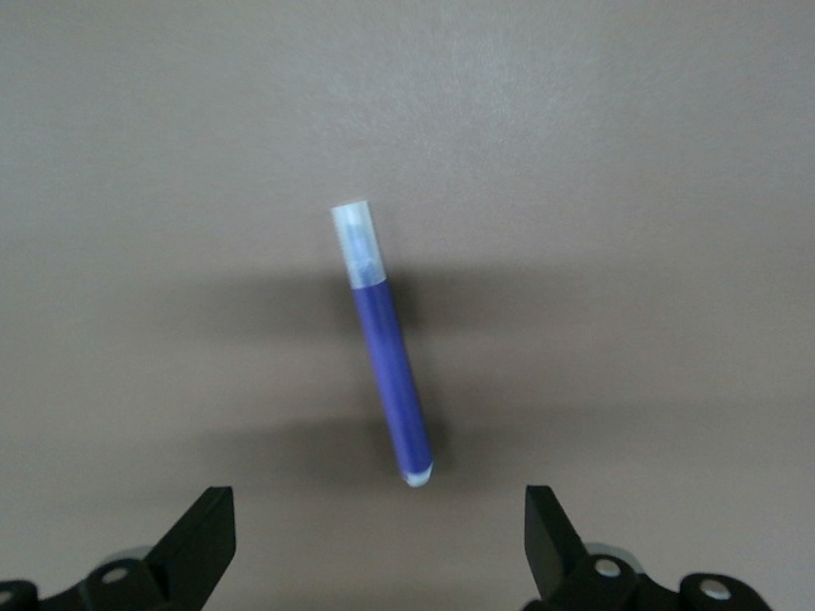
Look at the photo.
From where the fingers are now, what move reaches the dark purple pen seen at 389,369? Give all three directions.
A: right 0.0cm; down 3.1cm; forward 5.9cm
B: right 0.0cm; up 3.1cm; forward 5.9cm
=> B
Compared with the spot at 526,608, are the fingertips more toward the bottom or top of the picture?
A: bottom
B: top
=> B
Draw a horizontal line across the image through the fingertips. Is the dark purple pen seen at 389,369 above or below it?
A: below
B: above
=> B
